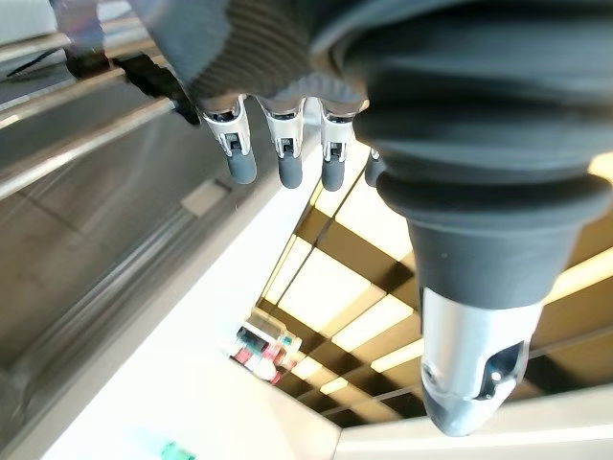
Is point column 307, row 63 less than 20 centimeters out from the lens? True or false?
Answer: True.
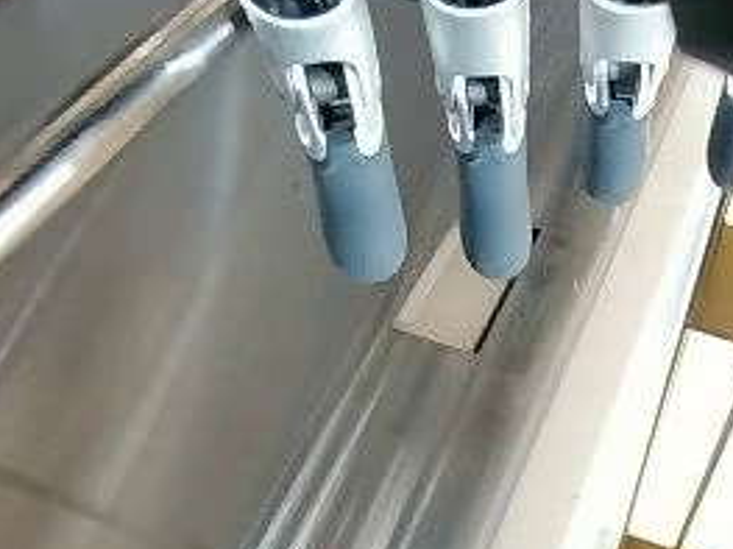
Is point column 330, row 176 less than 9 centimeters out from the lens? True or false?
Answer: False.
